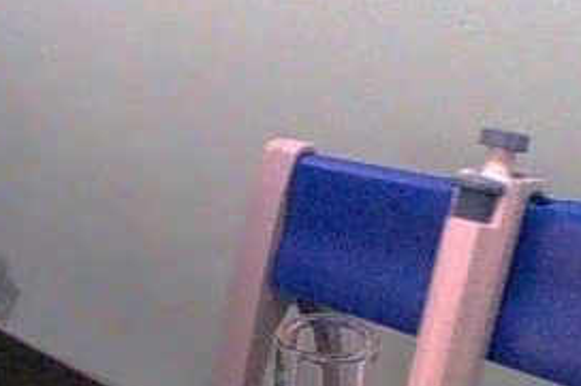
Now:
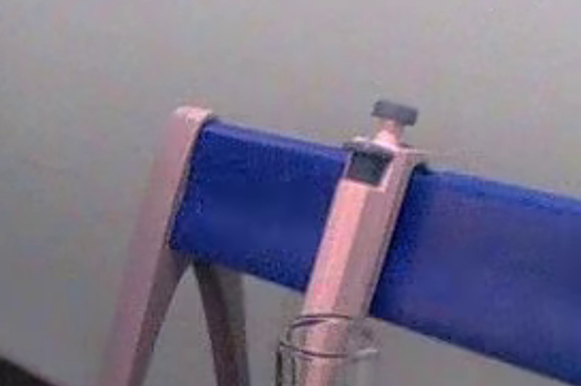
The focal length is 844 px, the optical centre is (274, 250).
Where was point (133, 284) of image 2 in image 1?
[234, 326]
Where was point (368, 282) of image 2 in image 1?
[484, 323]
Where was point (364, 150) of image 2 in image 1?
[471, 184]
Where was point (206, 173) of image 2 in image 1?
[305, 207]
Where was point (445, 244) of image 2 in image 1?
[567, 280]
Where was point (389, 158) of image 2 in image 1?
[501, 191]
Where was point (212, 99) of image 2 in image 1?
[307, 122]
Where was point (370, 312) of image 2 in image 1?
[489, 355]
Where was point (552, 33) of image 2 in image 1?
out of view
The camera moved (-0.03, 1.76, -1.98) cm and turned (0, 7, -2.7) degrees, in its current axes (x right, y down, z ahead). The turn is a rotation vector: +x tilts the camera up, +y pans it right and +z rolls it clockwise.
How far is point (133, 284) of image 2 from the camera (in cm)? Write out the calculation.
Match in image 1: (234, 326)
Lens distortion: small
With the camera's turn undone = (234, 326) rotated by (0, -7, 2.7) degrees = (126, 323)
Disparity in y = 323 - 284 = 39 px
Pixels from centre = 323 - 250 = 73 px
Depth = (focal length * move down - pixels from centre * move ahead) / disparity = (844 * 1.76 - 73 * (-1.98)) / 39 = (1485.44 - (-144.54)) / 39 = 1629.98 / 39 = 41.8 cm
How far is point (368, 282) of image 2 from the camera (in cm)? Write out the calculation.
Match in image 1: (484, 323)
Lens distortion: small
With the camera's turn undone = (484, 323) rotated by (0, -7, 2.7) degrees = (374, 329)
Disparity in y = 329 - 282 = 47 px
Pixels from centre = 329 - 250 = 79 px
Depth = (focal length * move down - pixels from centre * move ahead) / disparity = (844 * 1.76 - 79 * (-1.98)) / 47 = (1485.44 - (-156.42)) / 47 = 1641.86 / 47 = 34.9 cm
